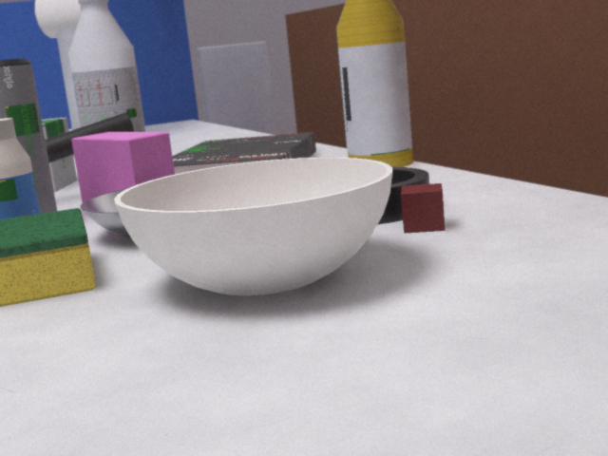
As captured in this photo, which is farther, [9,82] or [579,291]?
[9,82]

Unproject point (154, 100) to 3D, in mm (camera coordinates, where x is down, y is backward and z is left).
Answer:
(-245, -1526, 287)

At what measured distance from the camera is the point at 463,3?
1044 mm

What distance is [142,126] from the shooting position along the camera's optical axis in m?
0.83

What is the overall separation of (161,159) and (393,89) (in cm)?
22.8

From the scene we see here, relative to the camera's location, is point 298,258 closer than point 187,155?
Yes

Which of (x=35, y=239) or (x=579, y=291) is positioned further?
(x=35, y=239)

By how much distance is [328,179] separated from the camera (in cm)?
48.5

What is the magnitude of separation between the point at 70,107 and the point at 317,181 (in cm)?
74.1

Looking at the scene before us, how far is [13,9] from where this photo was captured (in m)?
1.41

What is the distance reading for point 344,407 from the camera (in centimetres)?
27.6

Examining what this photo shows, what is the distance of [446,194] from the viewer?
2.011 ft

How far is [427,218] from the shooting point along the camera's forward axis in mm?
501

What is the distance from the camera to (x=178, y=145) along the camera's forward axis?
1133mm

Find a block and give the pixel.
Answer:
[423, 208]

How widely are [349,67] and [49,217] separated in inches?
13.57

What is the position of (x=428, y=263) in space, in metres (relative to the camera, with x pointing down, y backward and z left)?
(0.020, -0.435, -0.068)
